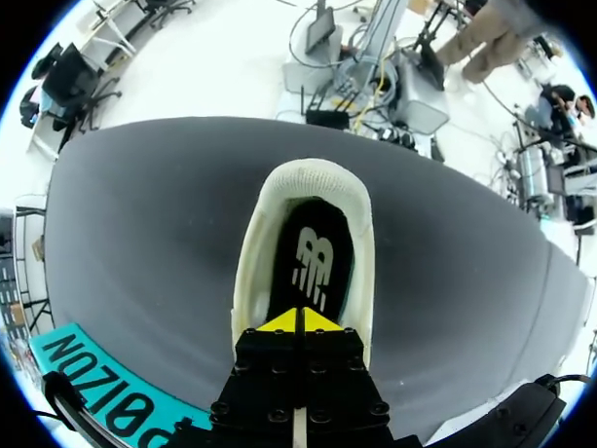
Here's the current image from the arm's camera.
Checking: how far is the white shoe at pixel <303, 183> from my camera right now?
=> Approximately 0.098 m.
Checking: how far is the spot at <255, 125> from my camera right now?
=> Approximately 0.193 m.
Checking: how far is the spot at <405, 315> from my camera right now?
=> Approximately 0.178 m.
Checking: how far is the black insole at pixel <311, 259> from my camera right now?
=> Approximately 0.131 m.
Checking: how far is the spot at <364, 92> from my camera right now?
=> Approximately 0.798 m.
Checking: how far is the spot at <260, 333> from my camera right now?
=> Approximately 0.082 m.
